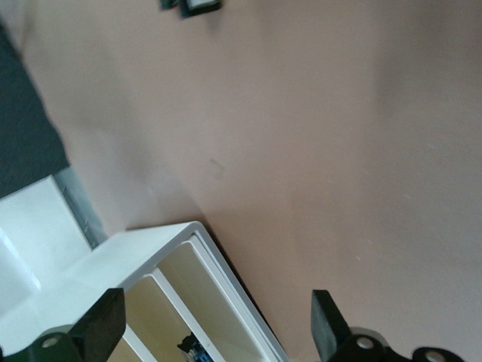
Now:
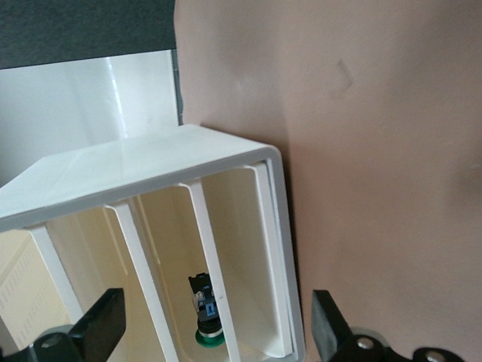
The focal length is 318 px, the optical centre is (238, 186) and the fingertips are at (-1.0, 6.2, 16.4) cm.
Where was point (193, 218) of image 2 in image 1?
[163, 298]
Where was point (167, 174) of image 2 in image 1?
[134, 272]
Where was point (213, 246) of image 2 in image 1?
[188, 310]
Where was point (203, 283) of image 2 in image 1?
[190, 342]
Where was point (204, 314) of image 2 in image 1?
out of view
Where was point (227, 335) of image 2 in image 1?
out of view
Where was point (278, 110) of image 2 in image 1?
[186, 196]
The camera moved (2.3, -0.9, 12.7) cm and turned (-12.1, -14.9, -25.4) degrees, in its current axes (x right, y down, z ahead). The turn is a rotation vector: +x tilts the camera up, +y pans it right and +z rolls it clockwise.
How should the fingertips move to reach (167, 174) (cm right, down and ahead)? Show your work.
In image 1: (134, 272)
Lens distortion: small
Corrected for the turn = (134, 272) rotated by (12.1, 14.9, 25.4) degrees = (209, 171)
Parallax in x = 209 - 167 = 42 px
Pixels from centre = 209 - 238 = -29 px
Depth = (focal length · move right - pixels from centre · move ahead) / parallax = (318 · 2.3 - (-29) · 12.7) / 42 = (731.4 - (-368.3)) / 42 = 1099.7 / 42 = 26.2 cm
Right of the camera = (x - centre x) · depth / focal length = (167 - 238) · 26.2 / 318 = -5.8 cm
Down from the camera = (y - centre y) · depth / focal length = (174 - 186) · 26.2 / 318 = -1.0 cm
Offset = (right, down, depth) - fingertips = (-5.8, -1.0, 26.2) - (-1.0, 6.2, 16.4) = (-4.8, -7.2, 9.8) cm
Would the fingertips close on that exact spot? no
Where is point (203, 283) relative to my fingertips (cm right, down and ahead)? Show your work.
In image 1: (190, 342)
Lens distortion: small
Corrected for the turn = (190, 342) rotated by (12.1, 14.9, 25.4) degrees = (229, 250)
Parallax in y = 250 - 283 = -33 px
Pixels from centre = 250 - 186 = 64 px
Depth = (focal length · move down - pixels from centre · move ahead) / parallax = (318 · (-0.9) - 64 · 12.7) / (-33) = (-286.2 - 812.8) / (-33) = -1099 / (-33) = 33.3 cm
Right of the camera = (x - centre x) · depth / focal length = (203 - 238) · 33.3 / 318 = -3.7 cm
Down from the camera = (y - centre y) · depth / focal length = (283 - 186) · 33.3 / 318 = 10.2 cm
Offset = (right, down, depth) - fingertips = (-3.7, 10.2, 33.3) - (-1.0, 6.2, 16.4) = (-2.7, 4.0, 16.9) cm
Would the fingertips close on that exact spot? no
